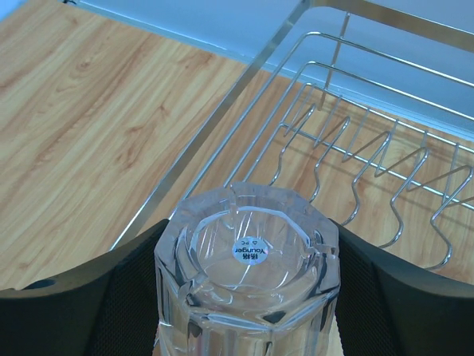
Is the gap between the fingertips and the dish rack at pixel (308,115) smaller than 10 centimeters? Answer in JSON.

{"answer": false}

